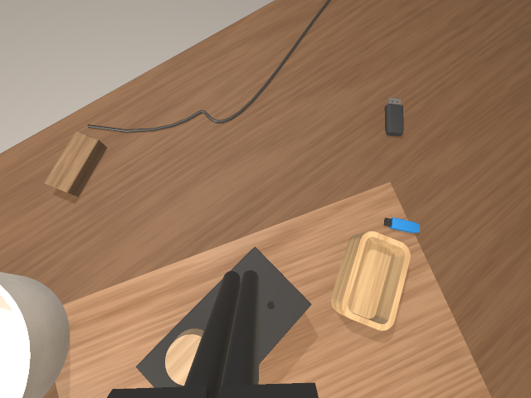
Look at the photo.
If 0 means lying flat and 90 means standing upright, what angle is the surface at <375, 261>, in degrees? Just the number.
0

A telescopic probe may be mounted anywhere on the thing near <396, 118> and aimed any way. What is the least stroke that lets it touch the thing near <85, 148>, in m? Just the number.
0.29

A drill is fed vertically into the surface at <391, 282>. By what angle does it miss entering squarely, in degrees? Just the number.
90

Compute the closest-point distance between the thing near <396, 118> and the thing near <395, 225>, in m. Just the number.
0.09

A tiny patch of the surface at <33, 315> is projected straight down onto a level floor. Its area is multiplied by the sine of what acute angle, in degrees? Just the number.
9

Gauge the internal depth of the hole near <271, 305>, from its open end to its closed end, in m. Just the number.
0.01

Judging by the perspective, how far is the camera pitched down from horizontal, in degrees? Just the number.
77

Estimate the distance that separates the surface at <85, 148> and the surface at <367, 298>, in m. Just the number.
0.30

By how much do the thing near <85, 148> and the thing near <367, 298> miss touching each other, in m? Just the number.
0.26

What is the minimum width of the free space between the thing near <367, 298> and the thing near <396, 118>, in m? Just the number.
0.12

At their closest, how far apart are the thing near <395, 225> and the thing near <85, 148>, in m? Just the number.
0.29

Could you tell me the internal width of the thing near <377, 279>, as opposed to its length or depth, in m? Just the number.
0.04

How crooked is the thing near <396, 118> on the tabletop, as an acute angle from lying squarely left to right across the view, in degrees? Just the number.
86

